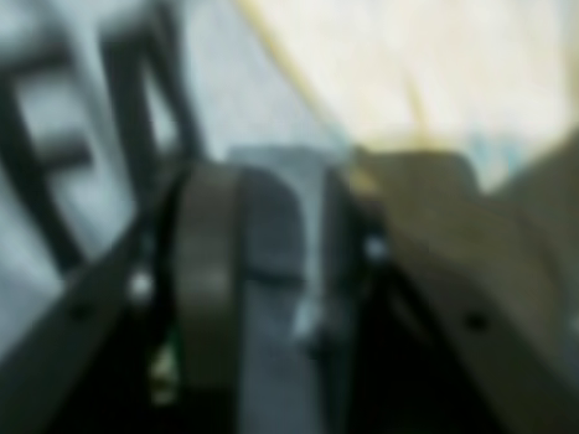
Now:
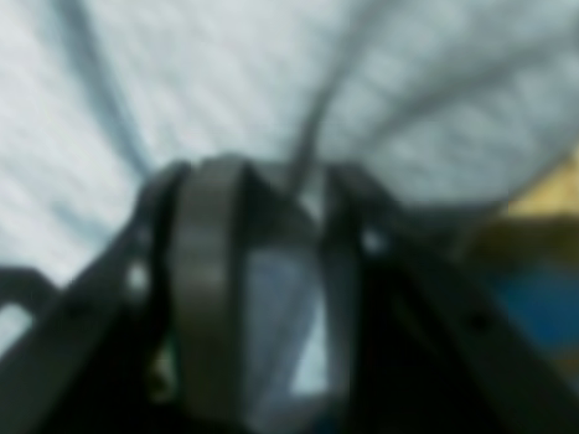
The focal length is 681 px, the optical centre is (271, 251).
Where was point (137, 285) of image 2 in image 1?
on the gripper
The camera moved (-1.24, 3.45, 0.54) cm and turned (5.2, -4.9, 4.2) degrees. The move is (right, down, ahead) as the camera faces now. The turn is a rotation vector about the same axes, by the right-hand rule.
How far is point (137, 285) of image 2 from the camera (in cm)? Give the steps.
Same point in image 1: it moves with the camera, so can't triangulate
Depth by eye ≈ 9.0 cm
